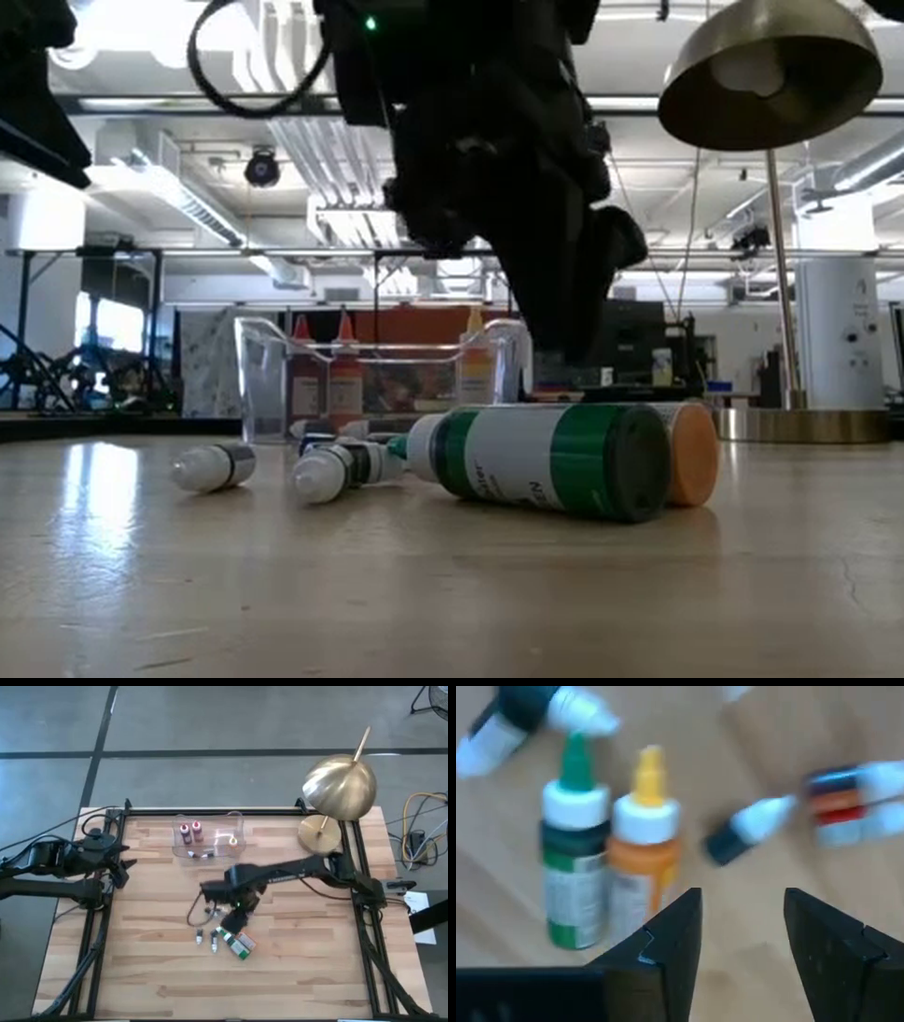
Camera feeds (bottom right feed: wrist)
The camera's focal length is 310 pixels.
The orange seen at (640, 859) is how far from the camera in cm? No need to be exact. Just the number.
15
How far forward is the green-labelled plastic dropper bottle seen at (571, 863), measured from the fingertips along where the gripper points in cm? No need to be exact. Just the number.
4
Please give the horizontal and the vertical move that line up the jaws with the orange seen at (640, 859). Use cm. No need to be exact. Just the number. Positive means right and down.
-5, 0
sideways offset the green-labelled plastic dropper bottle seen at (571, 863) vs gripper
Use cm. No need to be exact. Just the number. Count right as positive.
-8
